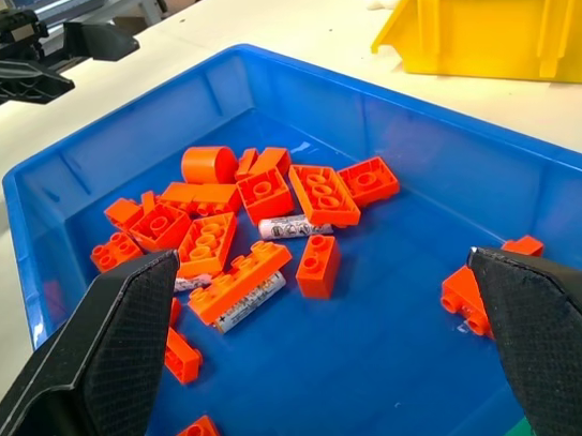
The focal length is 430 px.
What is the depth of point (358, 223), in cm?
25.1
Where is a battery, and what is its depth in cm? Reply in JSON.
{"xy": [275, 282], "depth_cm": 23.3}
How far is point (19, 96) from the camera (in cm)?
30.6
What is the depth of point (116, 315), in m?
0.07
